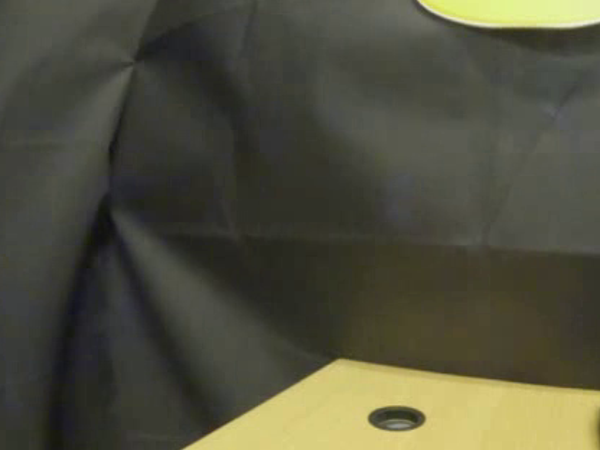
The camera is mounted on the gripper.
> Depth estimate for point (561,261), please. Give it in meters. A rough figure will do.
0.45
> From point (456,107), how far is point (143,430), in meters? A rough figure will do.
0.76
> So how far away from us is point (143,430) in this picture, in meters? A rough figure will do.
0.73
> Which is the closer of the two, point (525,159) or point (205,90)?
point (525,159)
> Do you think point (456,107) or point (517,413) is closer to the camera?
point (517,413)
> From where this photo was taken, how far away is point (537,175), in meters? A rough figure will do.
0.47
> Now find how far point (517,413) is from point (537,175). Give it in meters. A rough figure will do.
0.31
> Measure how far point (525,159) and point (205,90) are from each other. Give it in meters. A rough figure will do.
0.47
